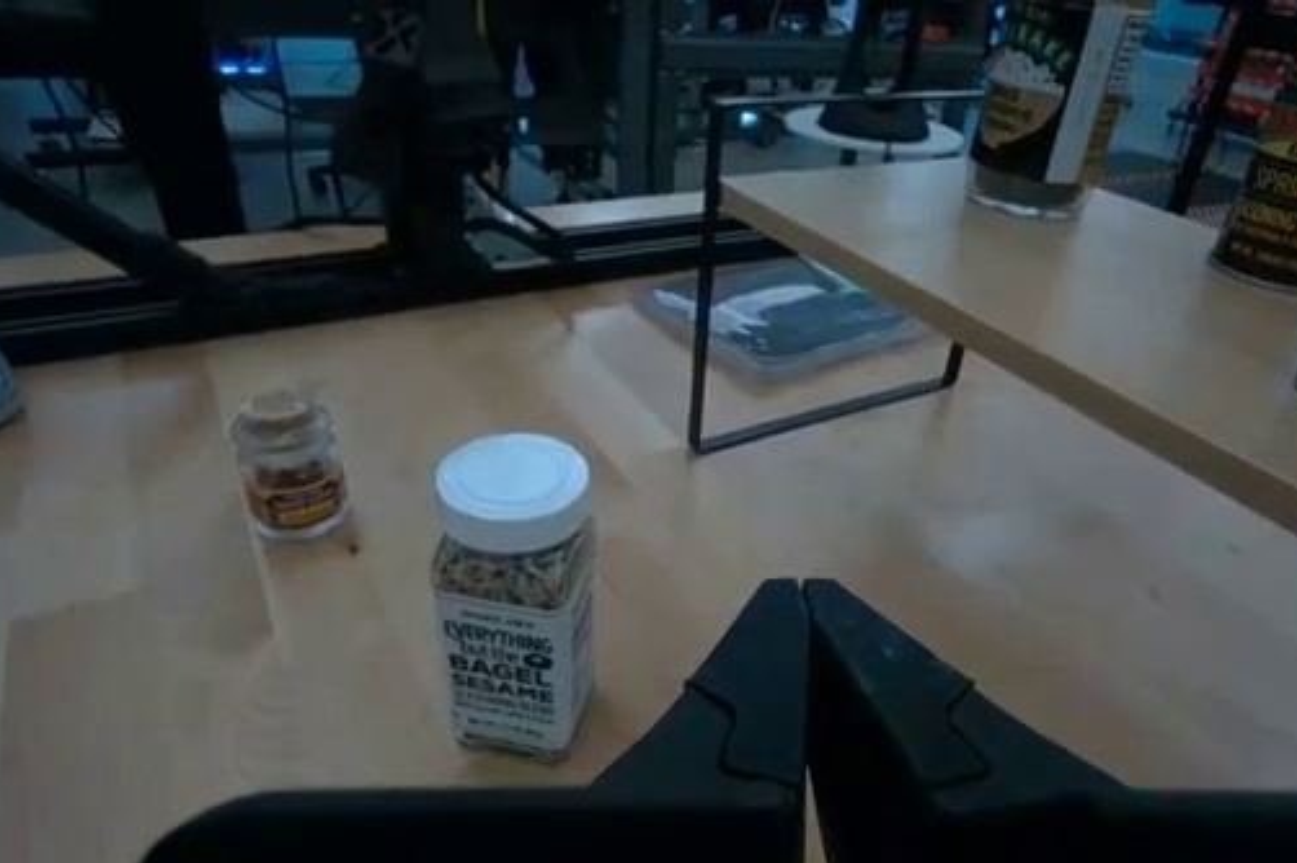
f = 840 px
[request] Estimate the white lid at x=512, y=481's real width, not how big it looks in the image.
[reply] The white lid at x=512, y=481: about 42 mm.
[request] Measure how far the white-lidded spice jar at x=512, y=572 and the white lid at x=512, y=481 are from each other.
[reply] I get 26 mm.
